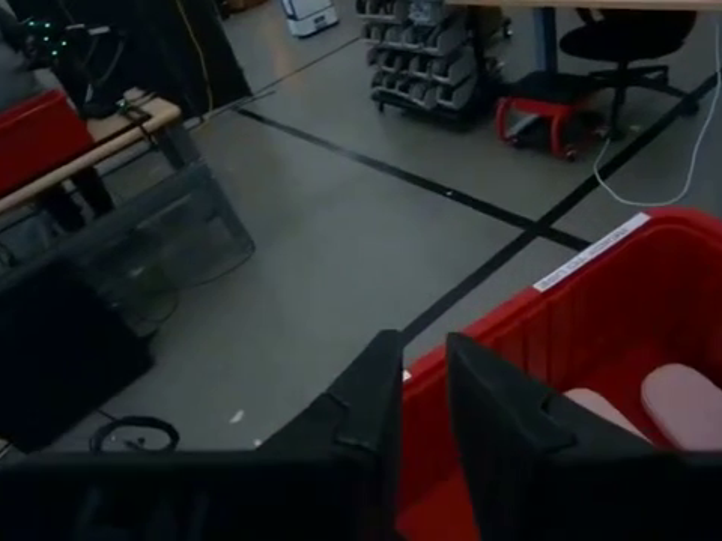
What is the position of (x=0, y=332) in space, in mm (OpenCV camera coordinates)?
(-1123, 195, 1547)

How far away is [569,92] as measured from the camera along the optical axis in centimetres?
236.2

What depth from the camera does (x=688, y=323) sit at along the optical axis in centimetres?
52.3

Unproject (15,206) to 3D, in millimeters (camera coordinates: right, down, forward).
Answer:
(-1221, -226, 1759)

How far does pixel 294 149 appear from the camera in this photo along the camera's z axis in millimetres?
3343

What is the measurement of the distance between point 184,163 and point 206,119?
2182 millimetres

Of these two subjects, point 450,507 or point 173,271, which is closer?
point 450,507

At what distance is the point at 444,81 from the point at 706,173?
4.744 feet

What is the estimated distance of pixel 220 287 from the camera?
2401 millimetres

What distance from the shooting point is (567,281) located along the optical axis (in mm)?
446

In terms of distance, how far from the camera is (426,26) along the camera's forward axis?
268.9 cm

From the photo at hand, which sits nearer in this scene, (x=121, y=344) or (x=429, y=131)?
(x=121, y=344)

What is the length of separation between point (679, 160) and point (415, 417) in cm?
229.2

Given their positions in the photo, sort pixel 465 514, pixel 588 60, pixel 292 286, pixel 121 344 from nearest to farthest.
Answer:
pixel 465 514
pixel 121 344
pixel 292 286
pixel 588 60

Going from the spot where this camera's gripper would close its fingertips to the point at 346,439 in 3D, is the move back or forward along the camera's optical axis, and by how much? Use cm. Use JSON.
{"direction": "back", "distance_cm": 4.8}

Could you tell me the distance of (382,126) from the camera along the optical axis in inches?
127.74

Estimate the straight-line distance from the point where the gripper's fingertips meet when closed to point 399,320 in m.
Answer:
1.830

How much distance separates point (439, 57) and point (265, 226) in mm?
1361

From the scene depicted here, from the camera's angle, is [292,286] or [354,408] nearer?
[354,408]

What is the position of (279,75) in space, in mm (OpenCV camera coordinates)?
(-735, -1756, 4427)

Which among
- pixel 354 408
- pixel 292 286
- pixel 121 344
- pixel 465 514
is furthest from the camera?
pixel 292 286

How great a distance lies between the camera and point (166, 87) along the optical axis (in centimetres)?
369.1

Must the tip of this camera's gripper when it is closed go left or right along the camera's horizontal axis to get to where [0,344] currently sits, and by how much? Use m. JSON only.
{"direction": "left", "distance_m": 1.145}

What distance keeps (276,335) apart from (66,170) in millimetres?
1002

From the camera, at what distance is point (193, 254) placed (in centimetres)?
249.1

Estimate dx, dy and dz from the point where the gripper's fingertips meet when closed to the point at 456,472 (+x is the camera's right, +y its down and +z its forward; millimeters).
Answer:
(89, 198, 409)

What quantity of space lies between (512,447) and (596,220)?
2.219 metres
